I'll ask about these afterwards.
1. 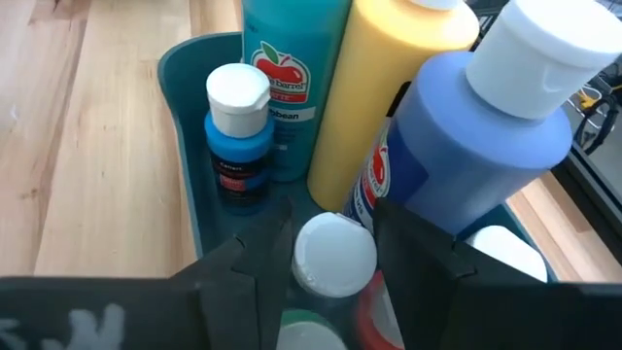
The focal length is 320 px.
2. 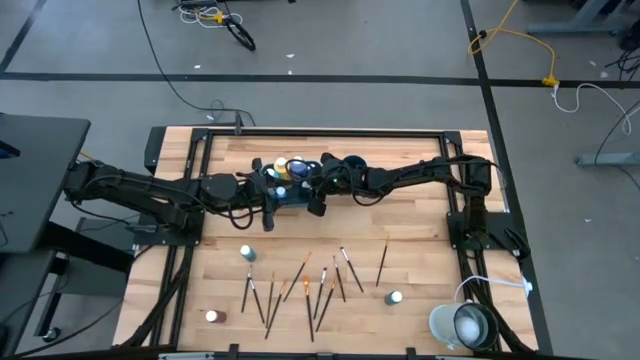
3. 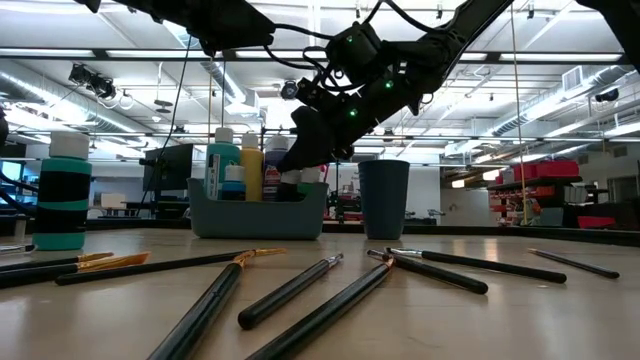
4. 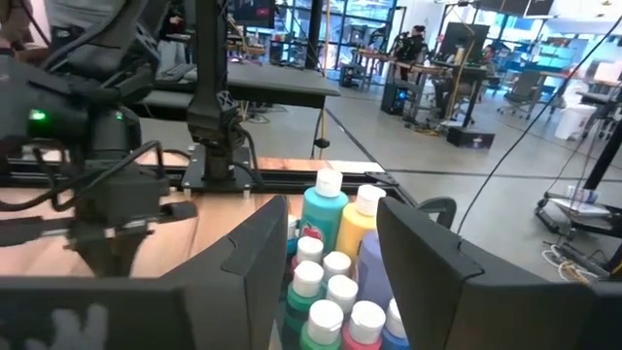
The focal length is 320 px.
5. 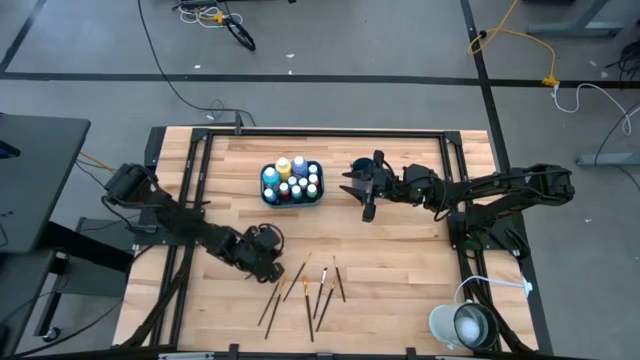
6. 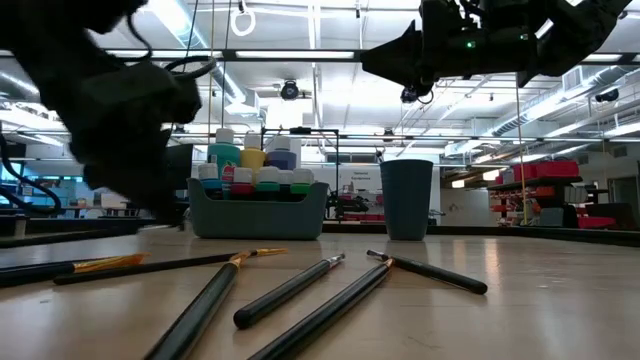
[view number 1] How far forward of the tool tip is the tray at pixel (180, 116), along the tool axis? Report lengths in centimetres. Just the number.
8.9
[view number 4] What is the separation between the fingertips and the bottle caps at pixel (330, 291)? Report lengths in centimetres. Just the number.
18.6
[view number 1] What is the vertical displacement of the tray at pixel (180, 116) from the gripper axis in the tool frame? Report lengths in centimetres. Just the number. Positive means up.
2.4
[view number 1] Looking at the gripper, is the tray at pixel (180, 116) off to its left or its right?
left
